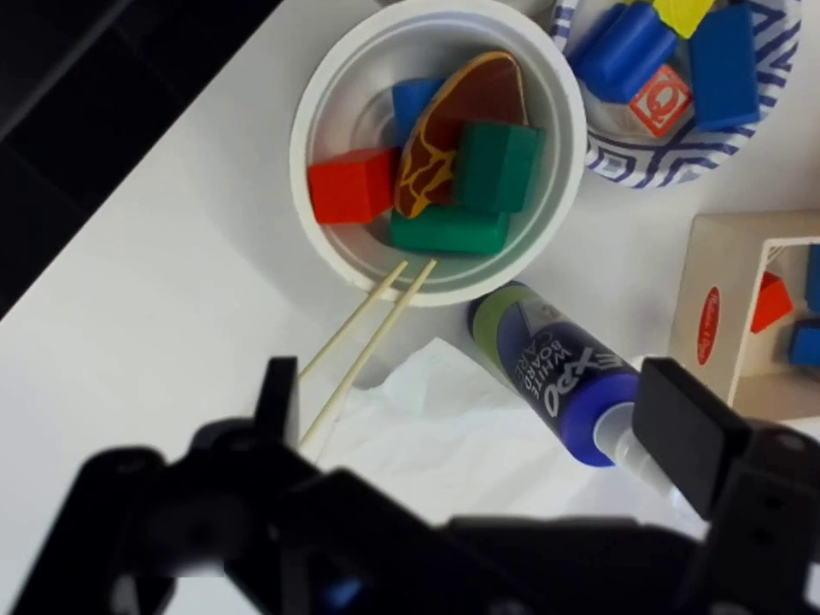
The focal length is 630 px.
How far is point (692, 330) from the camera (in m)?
0.431
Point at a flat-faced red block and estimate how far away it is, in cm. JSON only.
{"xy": [353, 180], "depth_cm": 30.5}
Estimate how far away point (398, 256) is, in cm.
36.6
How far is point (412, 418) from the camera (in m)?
0.438
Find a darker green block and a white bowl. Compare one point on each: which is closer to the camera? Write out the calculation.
Darker green block: pixel (500, 148), depth ≈ 29.2 cm
White bowl: pixel (421, 37), depth ≈ 33.0 cm
Comparison: 29.2 < 33.0
Closer to the camera: darker green block
